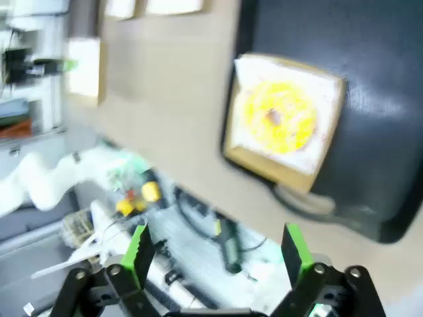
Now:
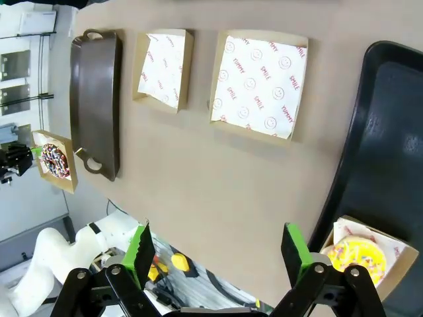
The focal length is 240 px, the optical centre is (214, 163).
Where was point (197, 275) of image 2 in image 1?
[168, 205]
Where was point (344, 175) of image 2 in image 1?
[251, 21]
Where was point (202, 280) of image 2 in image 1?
[173, 210]
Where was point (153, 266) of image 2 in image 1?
[128, 202]
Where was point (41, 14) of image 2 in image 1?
out of view
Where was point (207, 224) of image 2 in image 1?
[154, 114]
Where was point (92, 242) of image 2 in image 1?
[71, 171]
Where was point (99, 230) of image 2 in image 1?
[80, 160]
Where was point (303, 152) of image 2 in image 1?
[219, 16]
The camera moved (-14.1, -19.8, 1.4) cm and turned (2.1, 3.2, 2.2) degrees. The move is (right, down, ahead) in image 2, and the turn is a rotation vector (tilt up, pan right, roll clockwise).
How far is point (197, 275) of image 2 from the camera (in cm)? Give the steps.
Match in image 1: (168, 205)
Lens distortion: too large to triangulate
Depth by eye ~ 76.3 cm
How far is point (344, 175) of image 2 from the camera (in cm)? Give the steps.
Match in image 1: (251, 21)
Lens distortion: too large to triangulate
Depth by eye ~ 27.8 cm
